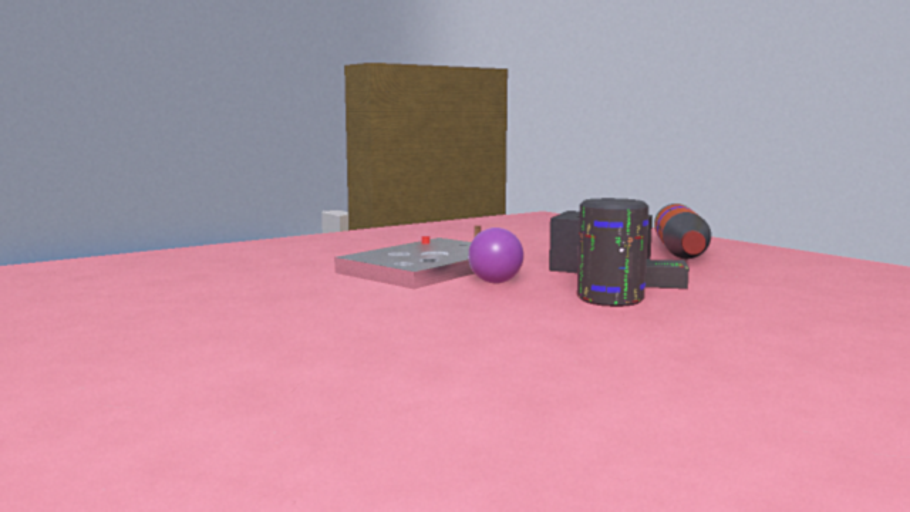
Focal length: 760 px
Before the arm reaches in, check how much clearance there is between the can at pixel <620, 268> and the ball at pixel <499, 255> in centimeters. roughly 7.8 cm
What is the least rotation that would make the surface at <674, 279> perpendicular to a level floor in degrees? roughly 0 deg
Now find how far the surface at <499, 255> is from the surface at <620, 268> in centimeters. roughly 15.1 cm
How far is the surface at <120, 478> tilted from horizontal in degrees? roughly 0 deg
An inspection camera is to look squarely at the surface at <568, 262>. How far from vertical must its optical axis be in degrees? roughly 90 deg
